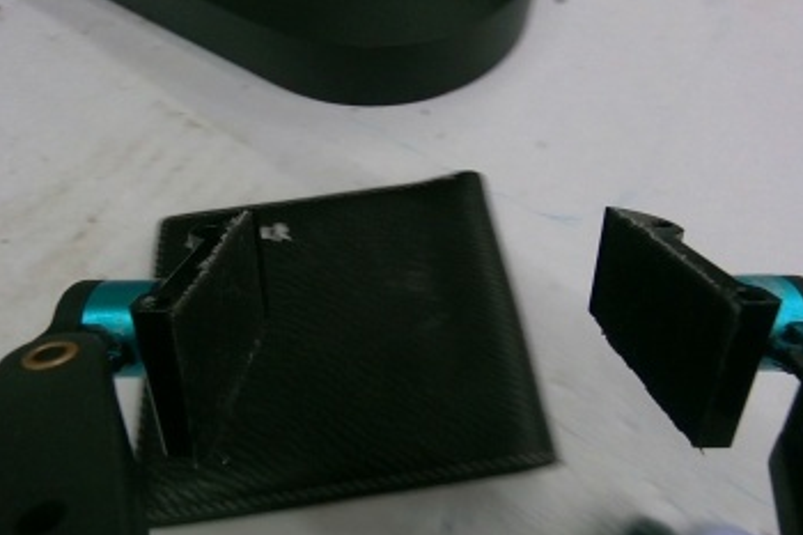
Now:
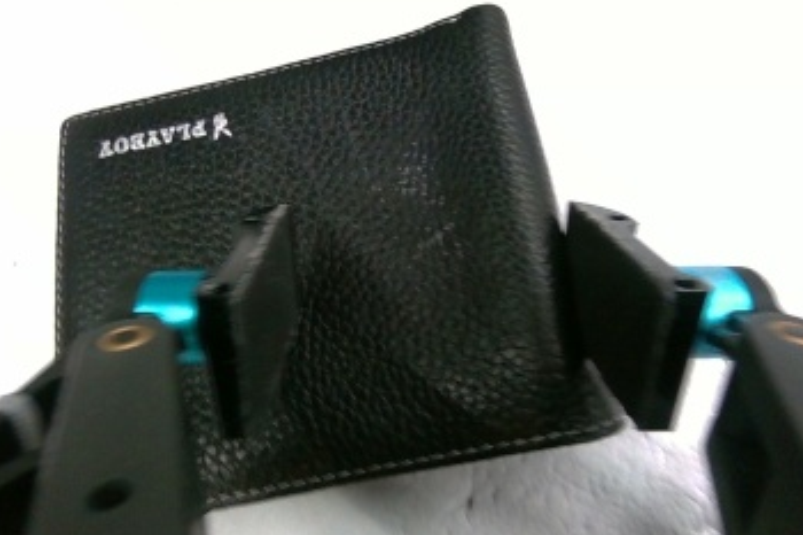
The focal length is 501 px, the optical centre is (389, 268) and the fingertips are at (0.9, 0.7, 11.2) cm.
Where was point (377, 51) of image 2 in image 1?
[396, 193]
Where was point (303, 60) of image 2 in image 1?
[345, 193]
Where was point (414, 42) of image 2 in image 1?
[421, 189]
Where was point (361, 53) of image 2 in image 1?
[386, 193]
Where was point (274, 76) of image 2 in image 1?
[323, 202]
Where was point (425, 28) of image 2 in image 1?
[429, 180]
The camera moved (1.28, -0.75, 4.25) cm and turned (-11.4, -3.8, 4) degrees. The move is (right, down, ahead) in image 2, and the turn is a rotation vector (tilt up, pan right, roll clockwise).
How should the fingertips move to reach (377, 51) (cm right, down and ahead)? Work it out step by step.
Same point in image 1: (396, 193)
Lens distortion: small
Corrected for the turn = (396, 193) rotated by (11.4, 3.8, -4) degrees = (421, 85)
Shift in x = 421 - 377 = 44 px
Pixels from centre = 421 - 389 = 32 px
Depth = (focal length × move right - pixels from centre × move ahead) / shift = (501 × 1.28 - 32 × 4.25) / 44 = (641.28 - 136) / 44 = 505.28 / 44 = 11.5 cm
Right of the camera = (x - centre x) × depth / focal length = (377 - 389) × 11.5 / 501 = -0.3 cm
Down from the camera = (y - centre y) × depth / focal length = (51 - 268) × 11.5 / 501 = -5.0 cm
From the fingertips = (right, down, depth) - fingertips = (-0.3, -5.0, 11.5) - (0.9, 0.7, 11.2) = (-1.2, -5.7, 0.3) cm
Between the fingers? no
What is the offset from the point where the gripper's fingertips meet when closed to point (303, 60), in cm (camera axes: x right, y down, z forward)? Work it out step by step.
Same point in image 1: (345, 193)
Lens distortion: small
Corrected for the turn = (345, 193) rotated by (11.4, 3.8, -4) degrees = (368, 89)
Shift in x = 368 - 303 = 65 px
Pixels from centre = 368 - 389 = -21 px
Depth = (focal length × move right - pixels from centre × move ahead) / shift = (501 × 1.28 - (-21) × 4.25) / 65 = (641.28 - (-89.25)) / 65 = 730.53 / 65 = 11.2 cm
Right of the camera = (x - centre x) × depth / focal length = (303 - 389) × 11.2 / 501 = -1.9 cm
Down from the camera = (y - centre y) × depth / focal length = (60 - 268) × 11.2 / 501 = -4.6 cm
From the fingertips = (right, down, depth) - fingertips = (-1.9, -4.6, 11.2) - (0.9, 0.7, 11.2) = (-2.8, -5.3, 0.0) cm
Between the fingers? no
